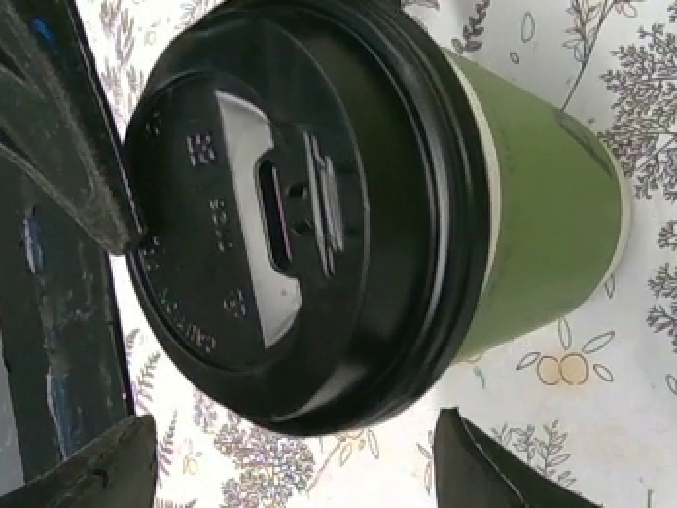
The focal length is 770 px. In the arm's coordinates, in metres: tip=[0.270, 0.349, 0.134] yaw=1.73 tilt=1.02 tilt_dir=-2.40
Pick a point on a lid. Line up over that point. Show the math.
Lid: pixel (308, 176)
Spot straight below the gripper: (295, 433)
Error right in the picture: about 0.013 m
Error up in the picture: about 0.048 m
Picture right, in the arm's axes = (cos(yaw), sin(yaw)) = (cos(1.73), sin(1.73)) = (-0.159, 0.987)
Picture up, in the arm's axes = (-sin(yaw), cos(yaw)) = (-0.987, -0.159)
Move = error right * picture right + error up * picture up = 0.013 * (-0.159, 0.987) + 0.048 * (-0.987, -0.159) = (-0.049, 0.005) m
Target = tip + move = (0.270, 0.349) + (-0.049, 0.005) = (0.221, 0.354) m
Length of the move = sqrt((-0.049)^2 + 0.005^2) = 0.049 m
Lined up before moving (within 0.02 m)? 0.049 >= 0.02, so no
